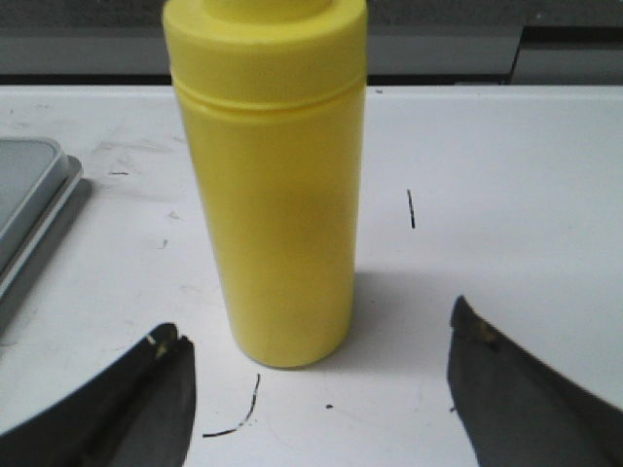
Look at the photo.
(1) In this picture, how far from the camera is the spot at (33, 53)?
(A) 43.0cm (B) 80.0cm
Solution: A
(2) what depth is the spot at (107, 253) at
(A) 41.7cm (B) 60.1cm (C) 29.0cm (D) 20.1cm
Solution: C
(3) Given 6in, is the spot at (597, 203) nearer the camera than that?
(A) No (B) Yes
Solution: A
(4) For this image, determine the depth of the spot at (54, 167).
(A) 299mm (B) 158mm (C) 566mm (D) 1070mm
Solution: A
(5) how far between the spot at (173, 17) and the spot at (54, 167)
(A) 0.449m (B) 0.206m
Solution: B
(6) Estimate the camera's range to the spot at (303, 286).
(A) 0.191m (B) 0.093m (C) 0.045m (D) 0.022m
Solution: A
